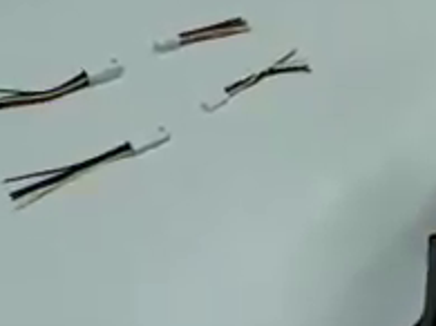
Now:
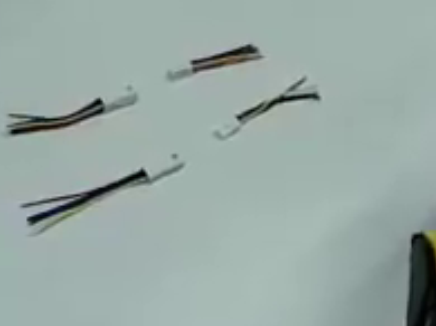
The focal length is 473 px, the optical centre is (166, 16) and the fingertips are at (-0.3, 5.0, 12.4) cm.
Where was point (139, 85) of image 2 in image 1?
[124, 58]
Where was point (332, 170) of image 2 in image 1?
[323, 146]
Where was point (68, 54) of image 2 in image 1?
[53, 29]
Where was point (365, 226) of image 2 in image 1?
[359, 206]
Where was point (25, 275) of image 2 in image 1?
[8, 253]
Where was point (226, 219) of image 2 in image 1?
[214, 194]
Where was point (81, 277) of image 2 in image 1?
[64, 253]
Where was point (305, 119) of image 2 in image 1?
[295, 92]
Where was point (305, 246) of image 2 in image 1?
[296, 224]
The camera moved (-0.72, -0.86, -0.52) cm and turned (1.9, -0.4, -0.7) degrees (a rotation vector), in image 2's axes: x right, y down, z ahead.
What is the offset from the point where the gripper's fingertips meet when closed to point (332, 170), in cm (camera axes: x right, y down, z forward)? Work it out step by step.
Same point in image 1: (323, 146)
Lens distortion: too large to triangulate
Estimated depth ≈ 28.6 cm
Right of the camera ≈ 10.9 cm
Down from the camera ≈ 10.1 cm
Offset = (right, down, depth) − fingertips = (10.9, 10.1, 28.6) − (-0.3, 5.0, 12.4) = (11.2, 5.1, 16.2) cm
Between the fingers? no
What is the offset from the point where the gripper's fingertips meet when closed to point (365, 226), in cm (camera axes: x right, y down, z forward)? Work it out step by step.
Same point in image 1: (359, 206)
Lens distortion: too large to triangulate
Estimated depth ≈ 25.2 cm
Right of the camera ≈ 12.3 cm
Down from the camera ≈ 12.9 cm
Offset = (right, down, depth) − fingertips = (12.3, 12.9, 25.2) − (-0.3, 5.0, 12.4) = (12.6, 7.9, 12.8) cm
Between the fingers? no
